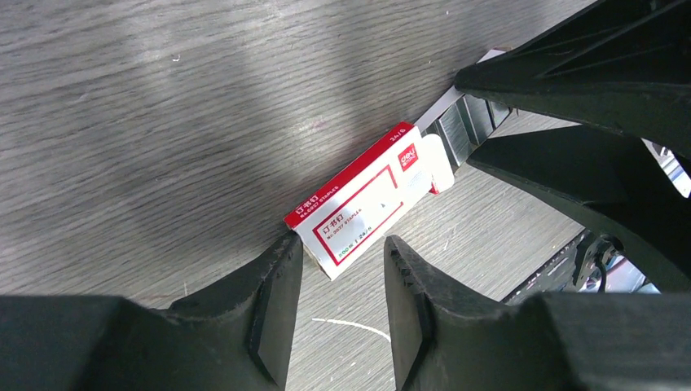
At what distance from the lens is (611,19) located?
0.136 m

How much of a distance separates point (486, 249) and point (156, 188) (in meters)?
0.229

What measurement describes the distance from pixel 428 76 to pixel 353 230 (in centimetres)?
7.7

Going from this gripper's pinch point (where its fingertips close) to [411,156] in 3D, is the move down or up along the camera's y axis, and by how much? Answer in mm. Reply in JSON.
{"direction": "up", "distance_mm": 36}

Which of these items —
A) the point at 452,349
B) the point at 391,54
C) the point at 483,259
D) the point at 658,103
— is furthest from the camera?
the point at 483,259

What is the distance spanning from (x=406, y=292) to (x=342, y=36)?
0.301ft

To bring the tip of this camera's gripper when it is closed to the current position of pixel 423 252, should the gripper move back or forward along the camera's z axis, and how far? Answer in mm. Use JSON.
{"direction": "forward", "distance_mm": 63}

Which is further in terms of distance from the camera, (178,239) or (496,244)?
(496,244)

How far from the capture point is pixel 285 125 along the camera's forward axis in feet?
0.419

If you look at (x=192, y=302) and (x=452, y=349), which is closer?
(x=452, y=349)

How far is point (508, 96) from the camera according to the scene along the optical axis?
140 millimetres

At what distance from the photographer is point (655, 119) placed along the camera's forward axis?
101 millimetres

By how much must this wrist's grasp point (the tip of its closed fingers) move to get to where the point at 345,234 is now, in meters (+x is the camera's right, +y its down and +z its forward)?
(0.003, -0.002, 0.001)

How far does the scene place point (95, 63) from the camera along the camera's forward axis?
90 mm

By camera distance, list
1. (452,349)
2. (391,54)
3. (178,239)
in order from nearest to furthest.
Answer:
(452,349), (178,239), (391,54)

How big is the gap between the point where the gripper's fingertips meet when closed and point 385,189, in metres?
0.029

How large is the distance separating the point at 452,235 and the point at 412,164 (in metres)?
0.087

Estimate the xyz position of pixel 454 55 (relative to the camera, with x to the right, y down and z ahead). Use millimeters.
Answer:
(51, -66, 163)

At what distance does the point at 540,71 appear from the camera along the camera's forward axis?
0.137 meters

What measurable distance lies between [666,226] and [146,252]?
187 millimetres

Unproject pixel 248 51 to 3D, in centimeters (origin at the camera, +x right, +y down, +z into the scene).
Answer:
(-3.0, -4.6, 11.0)

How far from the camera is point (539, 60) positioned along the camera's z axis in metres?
0.142

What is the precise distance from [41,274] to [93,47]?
0.067 m

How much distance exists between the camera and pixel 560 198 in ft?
0.504

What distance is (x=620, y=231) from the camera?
0.138m

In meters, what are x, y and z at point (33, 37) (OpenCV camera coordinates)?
(-0.073, -0.037, 0.081)
